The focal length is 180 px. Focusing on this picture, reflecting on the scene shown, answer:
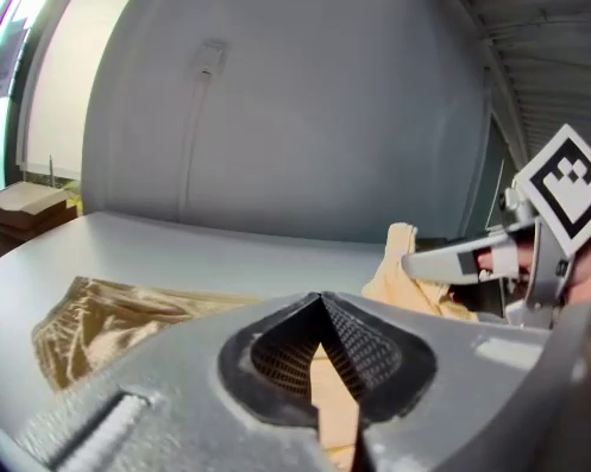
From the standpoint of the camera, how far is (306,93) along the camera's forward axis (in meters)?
0.48

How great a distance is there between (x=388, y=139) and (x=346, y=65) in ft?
1.17

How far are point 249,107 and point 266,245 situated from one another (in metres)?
0.42

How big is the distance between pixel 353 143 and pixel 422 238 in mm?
820

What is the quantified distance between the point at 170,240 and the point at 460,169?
1675 mm

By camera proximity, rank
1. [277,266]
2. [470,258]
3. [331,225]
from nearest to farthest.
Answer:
[470,258] < [277,266] < [331,225]

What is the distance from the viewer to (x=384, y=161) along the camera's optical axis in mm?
679

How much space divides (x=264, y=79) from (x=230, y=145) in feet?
0.79

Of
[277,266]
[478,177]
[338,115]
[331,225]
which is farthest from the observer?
[478,177]

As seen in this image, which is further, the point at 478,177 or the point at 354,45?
the point at 478,177

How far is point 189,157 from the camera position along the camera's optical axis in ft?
1.56

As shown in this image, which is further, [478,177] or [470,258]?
[478,177]

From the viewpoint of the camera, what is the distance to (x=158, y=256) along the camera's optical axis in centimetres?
34.2

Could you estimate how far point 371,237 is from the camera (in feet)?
2.70

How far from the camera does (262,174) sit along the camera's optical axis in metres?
0.56

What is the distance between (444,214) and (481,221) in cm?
189.9

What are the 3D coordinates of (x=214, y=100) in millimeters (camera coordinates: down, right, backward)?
(-390, -256, -427)

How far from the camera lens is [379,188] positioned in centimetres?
72.6

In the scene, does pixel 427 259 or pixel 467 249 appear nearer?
pixel 467 249

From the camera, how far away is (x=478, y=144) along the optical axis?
3.083ft

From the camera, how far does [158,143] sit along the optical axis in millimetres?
431

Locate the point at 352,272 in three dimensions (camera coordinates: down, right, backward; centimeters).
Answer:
(9.6, 14.1, -43.9)

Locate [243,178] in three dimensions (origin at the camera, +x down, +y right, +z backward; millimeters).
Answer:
(-178, -170, -549)
